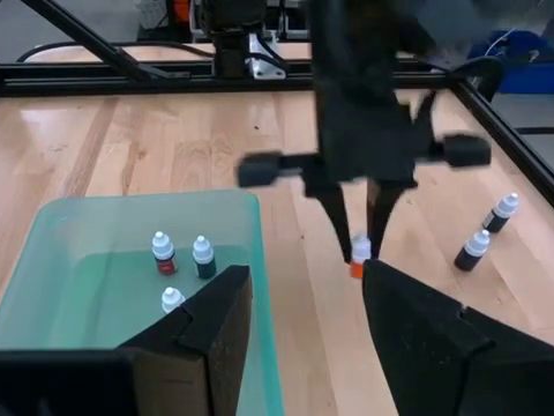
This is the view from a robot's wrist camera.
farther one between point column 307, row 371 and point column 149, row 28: Point column 149, row 28.
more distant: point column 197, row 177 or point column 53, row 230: Point column 197, row 177.
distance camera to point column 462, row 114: 56.5 centimeters.
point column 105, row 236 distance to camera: 35.1 centimeters.
